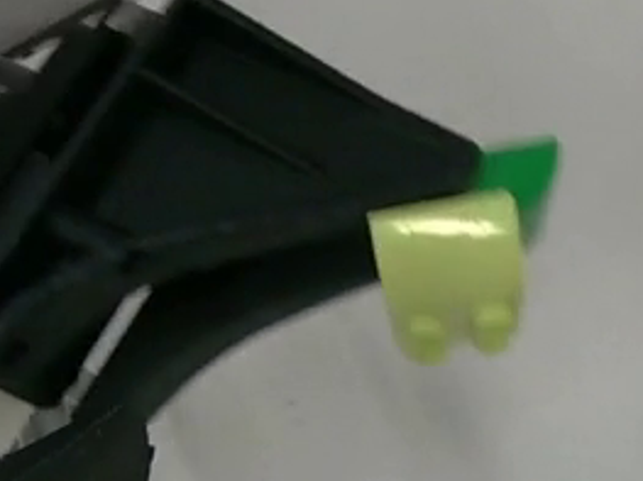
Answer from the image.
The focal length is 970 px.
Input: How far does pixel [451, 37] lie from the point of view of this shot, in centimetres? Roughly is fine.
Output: Its depth is about 58 centimetres.
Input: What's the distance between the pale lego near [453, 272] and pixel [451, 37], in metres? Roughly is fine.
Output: Just about 0.40 metres.
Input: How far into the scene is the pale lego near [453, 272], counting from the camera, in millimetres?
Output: 211 millimetres, roughly.
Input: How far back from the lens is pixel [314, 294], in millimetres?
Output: Roughly 262 millimetres.
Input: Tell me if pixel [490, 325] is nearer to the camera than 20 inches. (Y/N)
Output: Y
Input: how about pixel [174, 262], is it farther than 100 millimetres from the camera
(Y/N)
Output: Y
